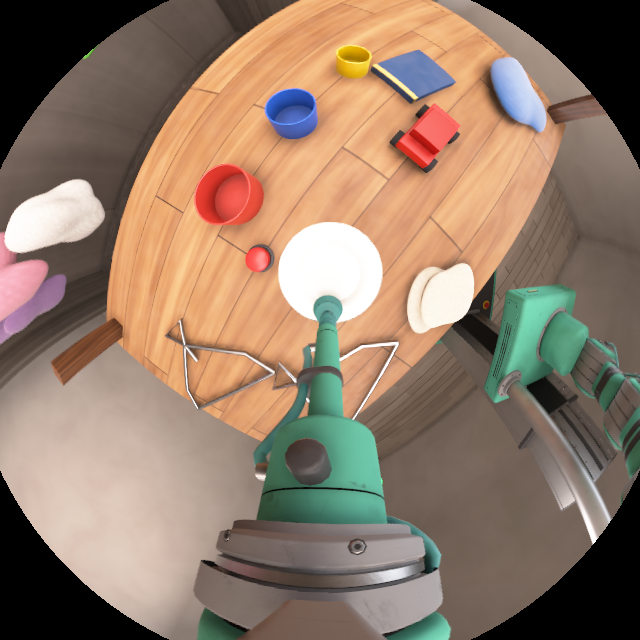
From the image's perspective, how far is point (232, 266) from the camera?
0.375 m

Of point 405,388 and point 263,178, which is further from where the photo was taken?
point 405,388

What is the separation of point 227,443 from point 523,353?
6.161ft

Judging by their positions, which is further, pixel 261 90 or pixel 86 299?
pixel 86 299

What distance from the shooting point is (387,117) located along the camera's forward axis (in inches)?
9.72

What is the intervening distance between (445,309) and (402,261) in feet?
0.416

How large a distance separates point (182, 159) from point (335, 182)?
320 mm

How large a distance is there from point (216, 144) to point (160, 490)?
1713mm

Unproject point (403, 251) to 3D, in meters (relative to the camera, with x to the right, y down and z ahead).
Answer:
(0.151, -0.124, 0.352)

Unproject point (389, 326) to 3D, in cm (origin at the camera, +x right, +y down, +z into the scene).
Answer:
(14.0, 1.3, 41.4)

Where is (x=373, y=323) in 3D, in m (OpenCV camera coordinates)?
(0.106, 0.007, 0.412)

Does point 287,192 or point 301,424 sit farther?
point 287,192

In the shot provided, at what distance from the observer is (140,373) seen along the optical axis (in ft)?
4.271

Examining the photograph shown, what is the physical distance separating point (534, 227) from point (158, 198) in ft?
6.760

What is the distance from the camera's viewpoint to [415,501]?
1200mm

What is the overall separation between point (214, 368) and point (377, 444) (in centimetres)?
186.8

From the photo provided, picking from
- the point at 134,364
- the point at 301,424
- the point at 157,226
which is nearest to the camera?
the point at 301,424

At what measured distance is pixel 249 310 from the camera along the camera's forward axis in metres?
0.411

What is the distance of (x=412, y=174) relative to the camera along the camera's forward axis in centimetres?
29.2

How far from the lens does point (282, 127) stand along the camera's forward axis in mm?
231

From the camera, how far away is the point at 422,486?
126.3 cm

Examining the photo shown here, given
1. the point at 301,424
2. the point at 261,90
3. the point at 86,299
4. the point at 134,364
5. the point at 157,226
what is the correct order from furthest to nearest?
the point at 134,364
the point at 86,299
the point at 157,226
the point at 261,90
the point at 301,424

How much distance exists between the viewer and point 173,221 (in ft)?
1.102
